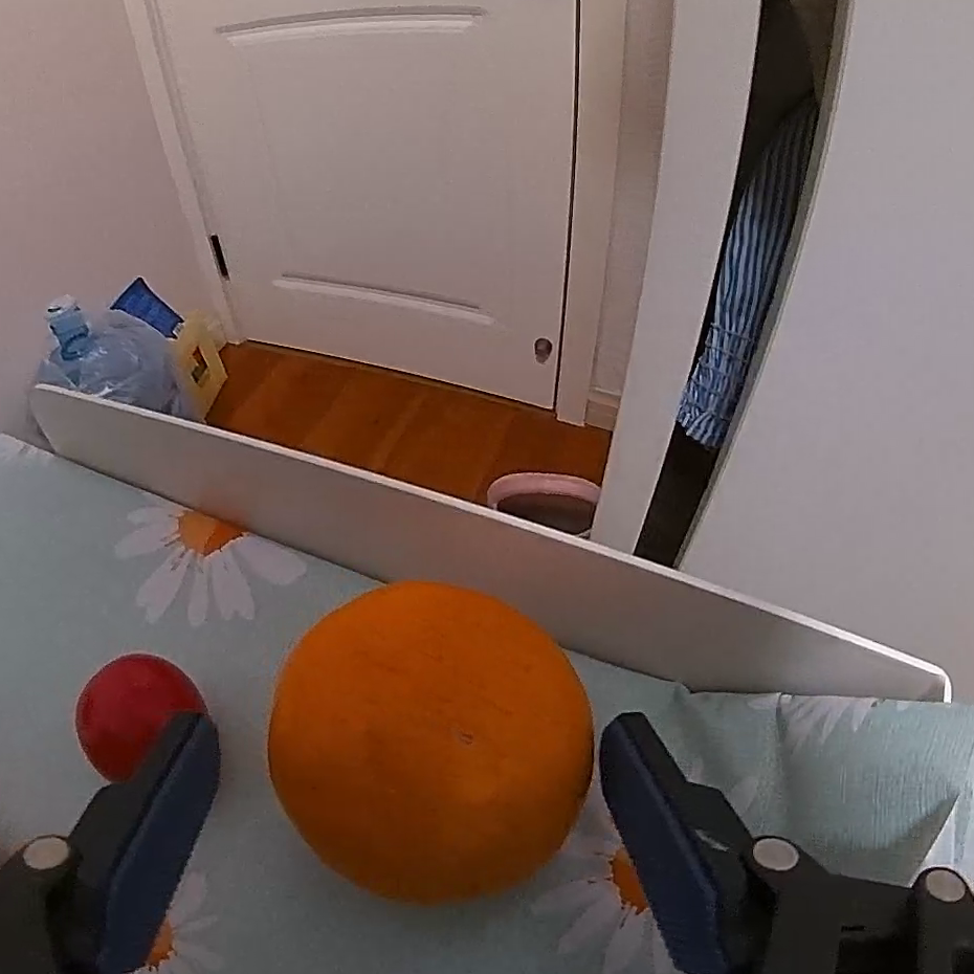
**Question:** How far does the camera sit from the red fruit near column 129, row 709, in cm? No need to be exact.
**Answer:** Roughly 13 centimetres.

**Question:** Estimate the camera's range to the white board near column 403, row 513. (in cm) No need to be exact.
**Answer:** Roughly 14 centimetres.

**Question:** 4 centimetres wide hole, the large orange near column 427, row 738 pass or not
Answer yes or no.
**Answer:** No.

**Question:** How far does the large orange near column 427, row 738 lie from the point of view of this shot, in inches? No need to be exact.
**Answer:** Roughly 4 inches.

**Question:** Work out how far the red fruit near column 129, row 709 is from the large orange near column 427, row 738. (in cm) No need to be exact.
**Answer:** Roughly 7 centimetres.

